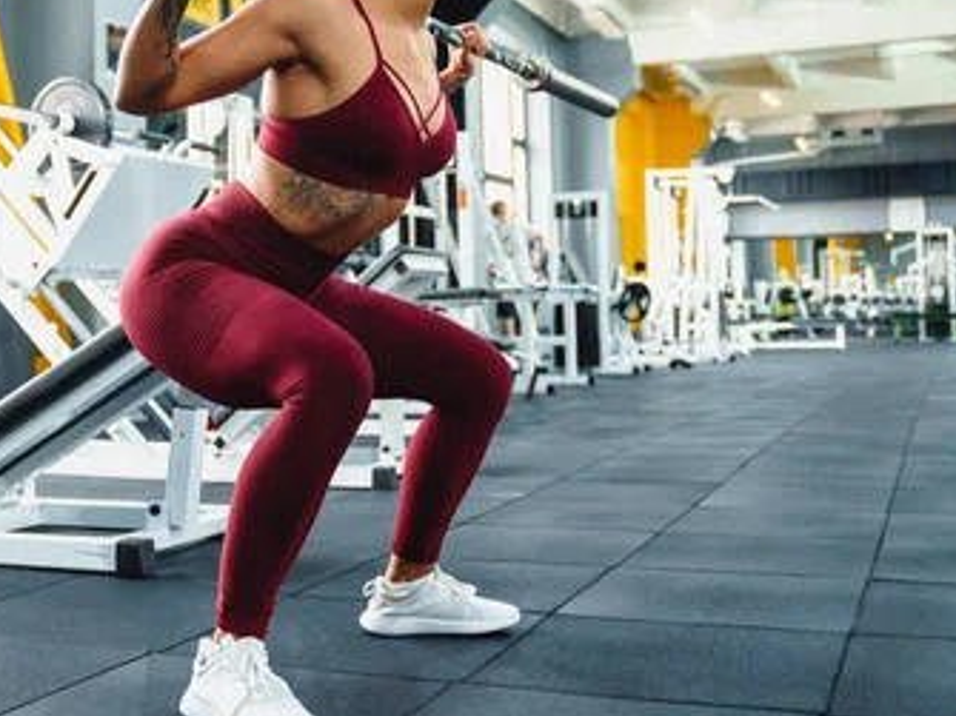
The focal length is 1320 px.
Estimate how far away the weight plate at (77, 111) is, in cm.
443.0
